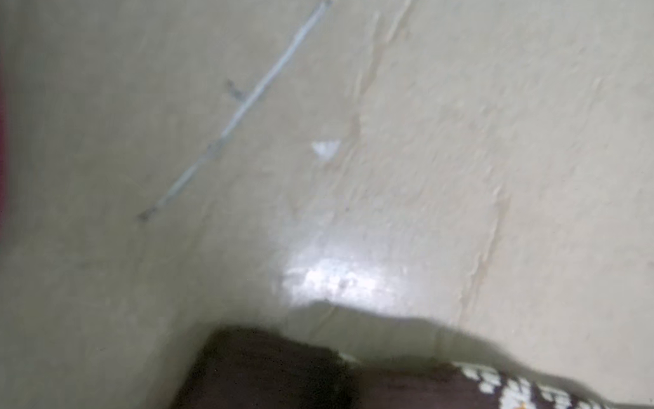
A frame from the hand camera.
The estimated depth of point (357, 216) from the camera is 74 millimeters.
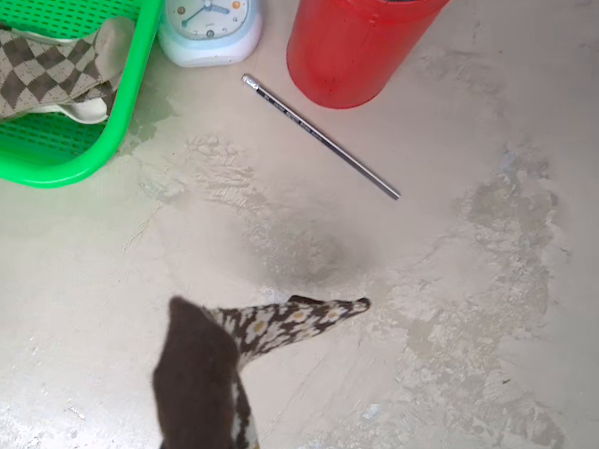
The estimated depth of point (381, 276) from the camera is 419 millimeters.
